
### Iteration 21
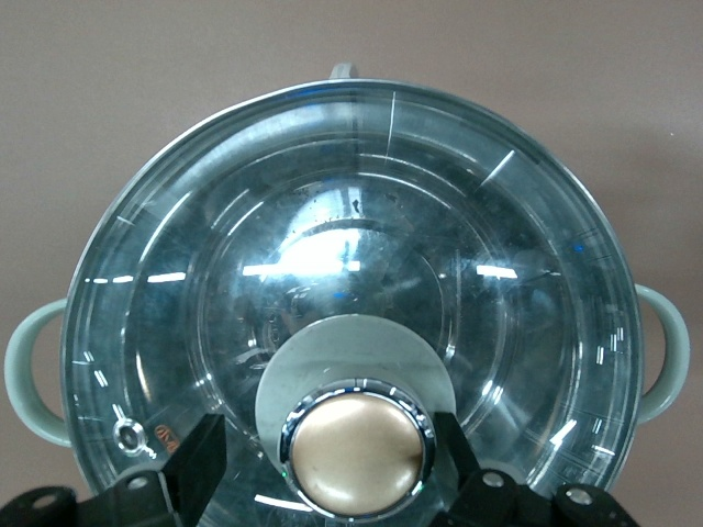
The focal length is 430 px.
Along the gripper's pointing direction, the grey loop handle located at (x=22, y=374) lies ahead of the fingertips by 3 centimeters.
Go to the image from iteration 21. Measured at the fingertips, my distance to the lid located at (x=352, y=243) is 8 centimeters.

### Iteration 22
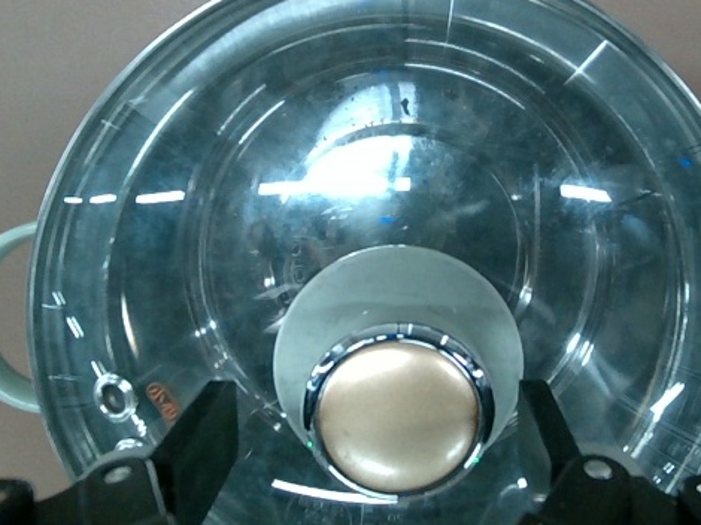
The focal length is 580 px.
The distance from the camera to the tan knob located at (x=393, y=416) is 14 centimeters.
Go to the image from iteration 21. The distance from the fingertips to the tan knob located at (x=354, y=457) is 4 centimeters.
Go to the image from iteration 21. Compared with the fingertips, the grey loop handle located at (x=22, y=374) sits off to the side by 14 centimeters left.
